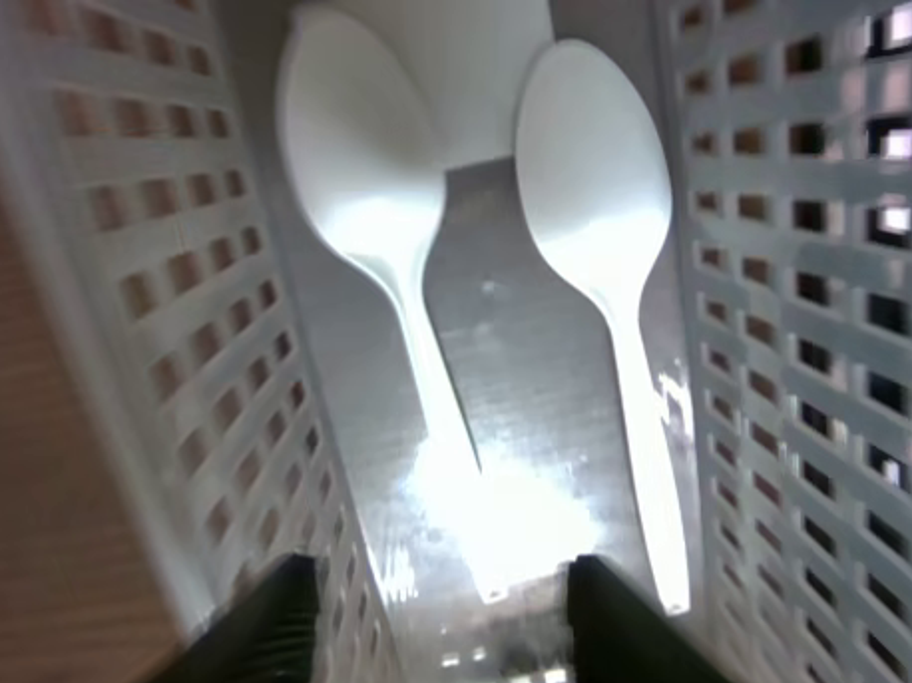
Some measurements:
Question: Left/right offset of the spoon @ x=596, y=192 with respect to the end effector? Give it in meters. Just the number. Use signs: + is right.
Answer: 0.042

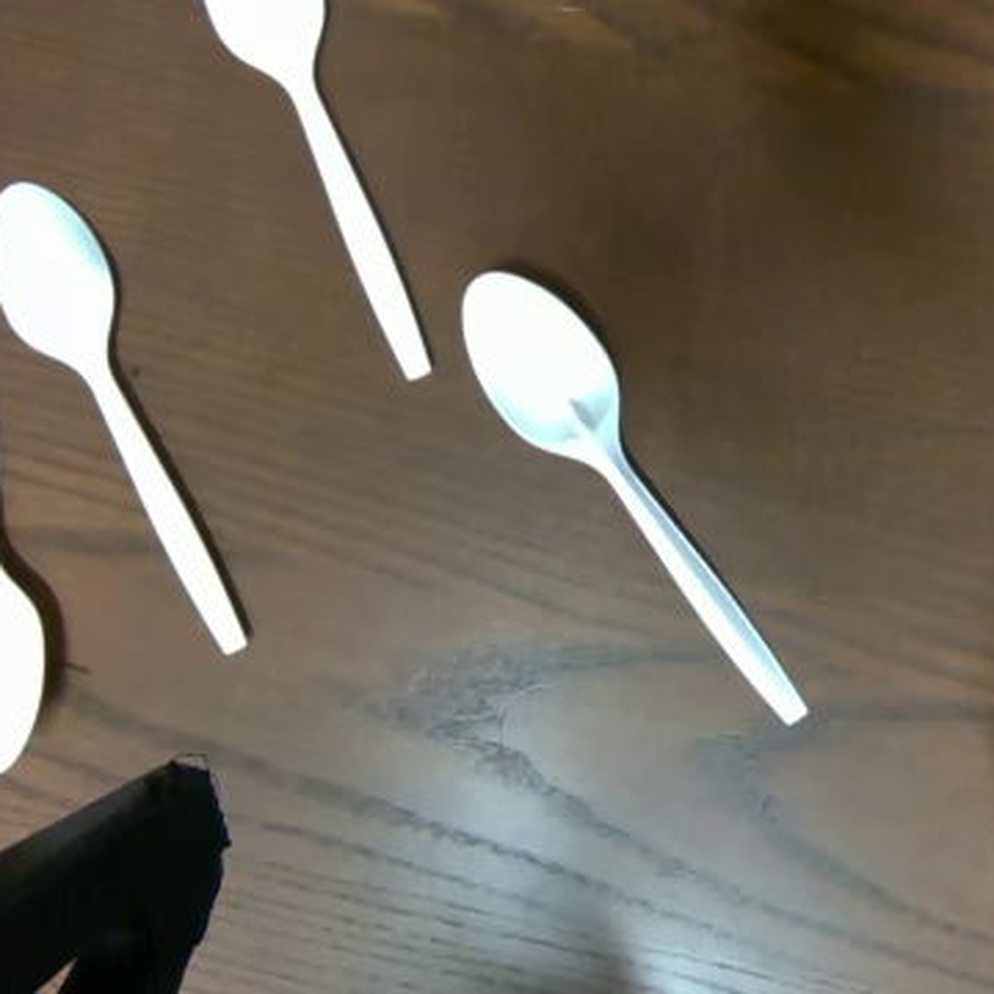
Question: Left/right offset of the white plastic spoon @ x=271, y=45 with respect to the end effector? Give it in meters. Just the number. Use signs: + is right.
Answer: -0.110

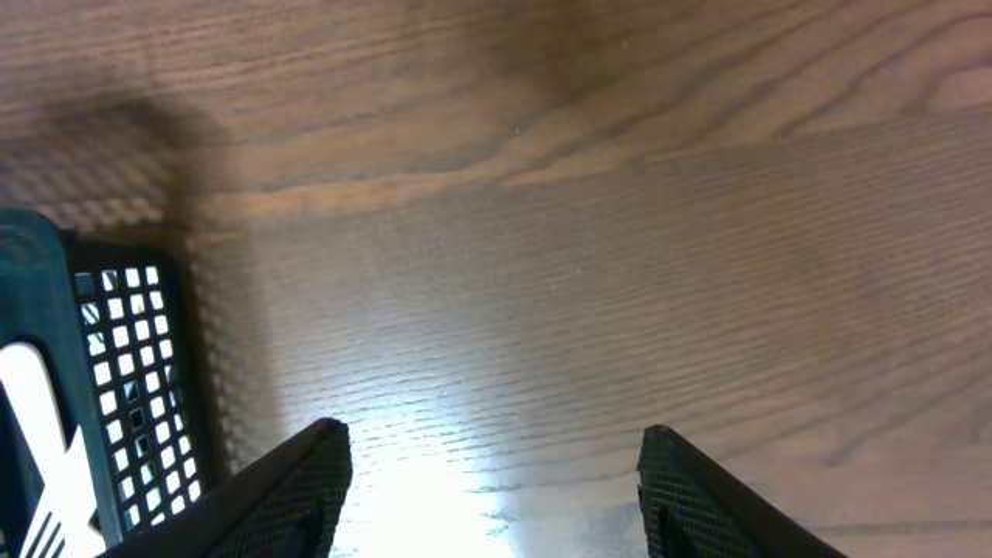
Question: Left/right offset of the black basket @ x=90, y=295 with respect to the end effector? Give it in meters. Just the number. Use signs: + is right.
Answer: -0.160

